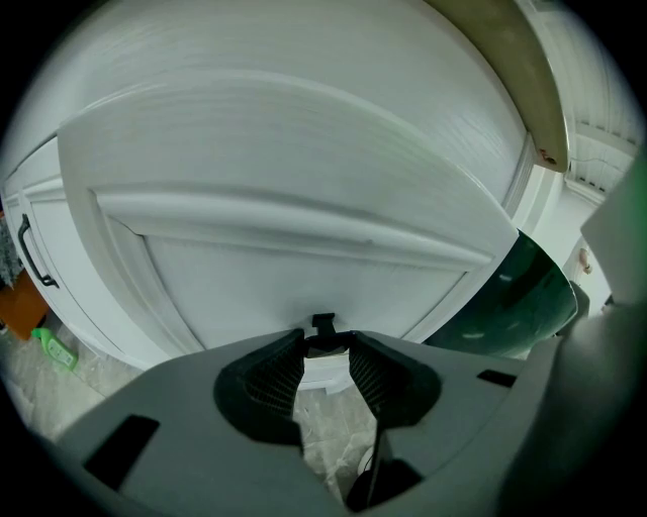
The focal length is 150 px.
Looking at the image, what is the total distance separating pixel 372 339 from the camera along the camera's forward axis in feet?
0.26
